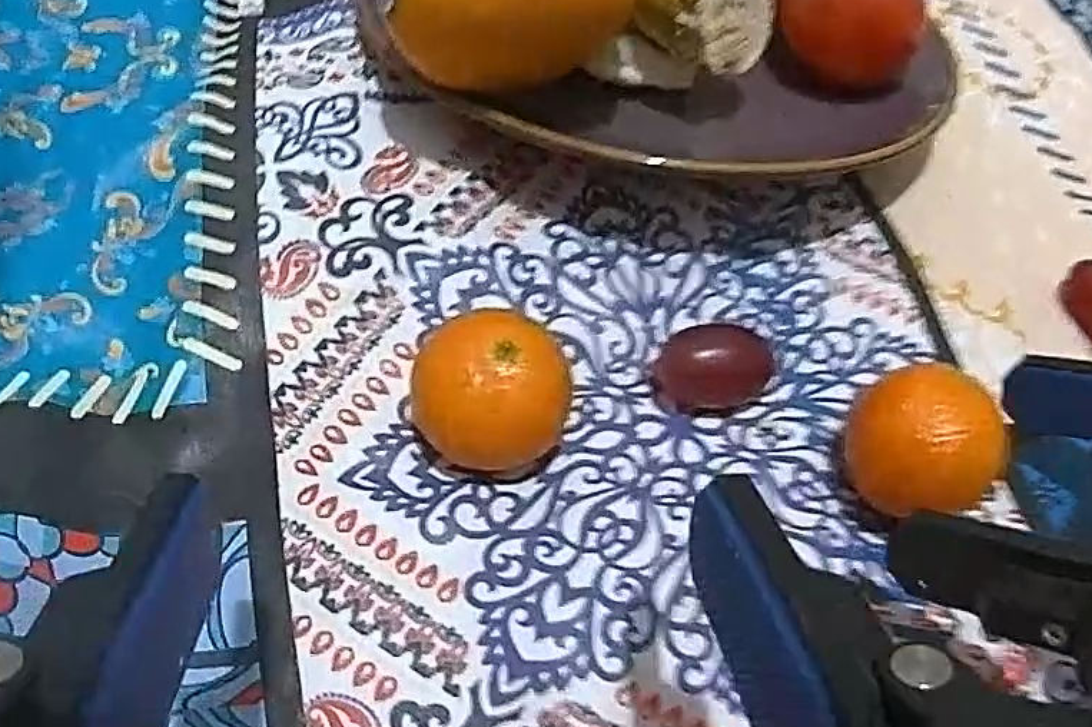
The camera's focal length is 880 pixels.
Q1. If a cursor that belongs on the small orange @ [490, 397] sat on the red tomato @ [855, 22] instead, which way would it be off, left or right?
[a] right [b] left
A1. [a]

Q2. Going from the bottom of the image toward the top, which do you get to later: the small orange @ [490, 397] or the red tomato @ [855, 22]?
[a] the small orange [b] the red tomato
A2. [b]

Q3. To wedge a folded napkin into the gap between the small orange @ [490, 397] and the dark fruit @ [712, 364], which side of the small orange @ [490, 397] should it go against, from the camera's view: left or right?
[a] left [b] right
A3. [b]

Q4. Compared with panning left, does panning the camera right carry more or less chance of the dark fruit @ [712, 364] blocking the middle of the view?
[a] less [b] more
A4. [b]

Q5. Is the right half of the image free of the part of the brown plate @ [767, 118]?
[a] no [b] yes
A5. [a]

